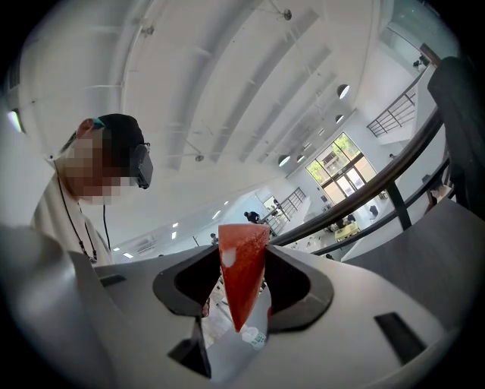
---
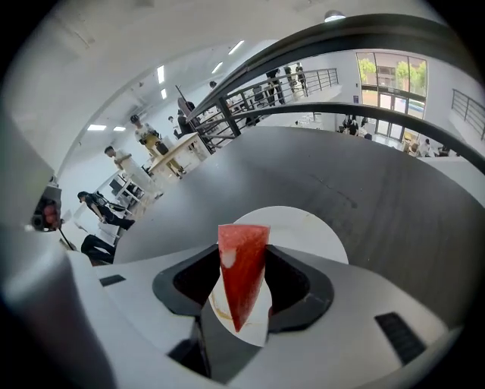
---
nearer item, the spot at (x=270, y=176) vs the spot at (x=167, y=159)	spot at (x=270, y=176)
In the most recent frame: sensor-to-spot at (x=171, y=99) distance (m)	4.24
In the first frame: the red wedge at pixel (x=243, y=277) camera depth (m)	0.08
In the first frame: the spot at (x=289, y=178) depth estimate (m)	6.52
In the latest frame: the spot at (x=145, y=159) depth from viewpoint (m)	4.33
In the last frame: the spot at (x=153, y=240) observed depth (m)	0.22
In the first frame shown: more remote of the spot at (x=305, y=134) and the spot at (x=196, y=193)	spot at (x=305, y=134)
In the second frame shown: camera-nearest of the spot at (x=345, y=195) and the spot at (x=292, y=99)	spot at (x=345, y=195)
